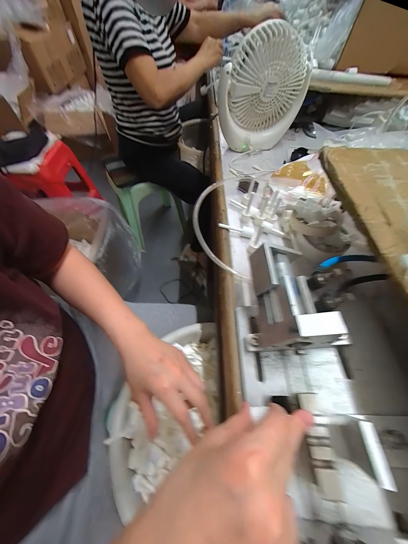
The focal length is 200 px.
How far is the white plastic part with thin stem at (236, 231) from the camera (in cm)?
37.2
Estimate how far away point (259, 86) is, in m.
0.423
